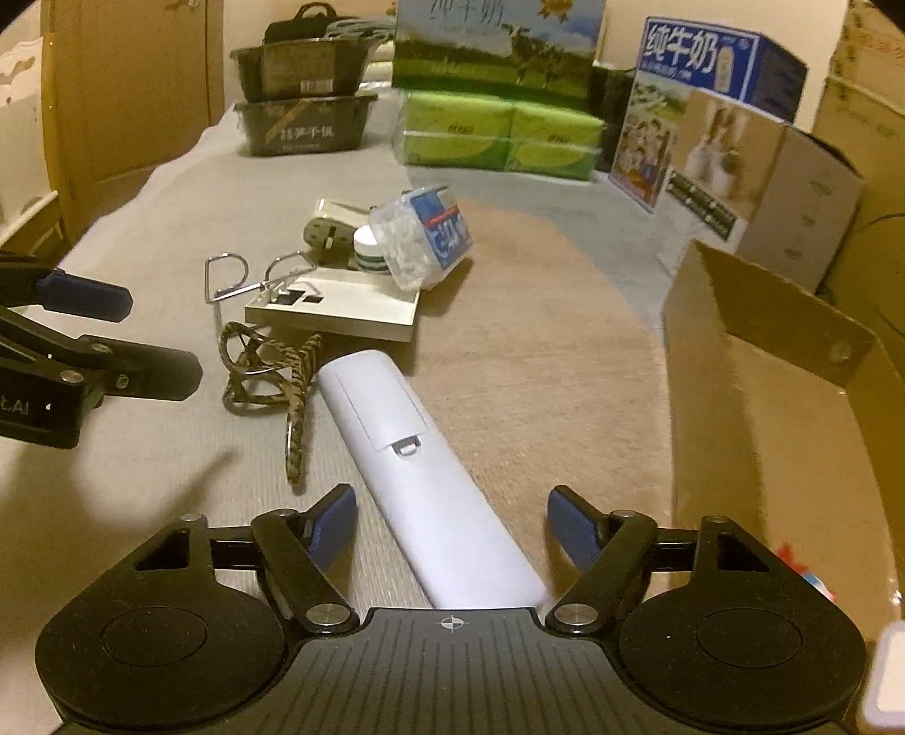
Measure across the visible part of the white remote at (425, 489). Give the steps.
Physical size ≈ 3.7 cm
Endpoints: (385, 517), (461, 465)
Size in pixels = √((461 - 385)² + (517 - 465)²) = 92 px
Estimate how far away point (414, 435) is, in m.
0.171
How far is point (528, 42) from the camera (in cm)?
40.3
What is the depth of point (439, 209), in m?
0.251
